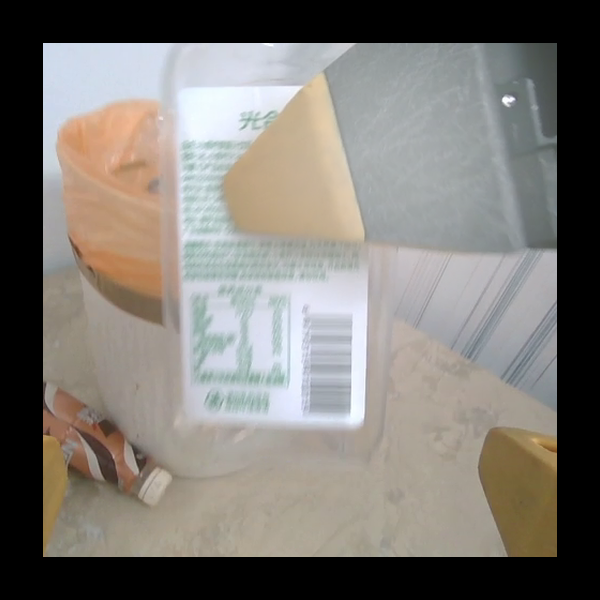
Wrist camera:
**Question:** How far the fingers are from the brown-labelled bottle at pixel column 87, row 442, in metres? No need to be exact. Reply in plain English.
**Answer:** 0.35 m, roughly.

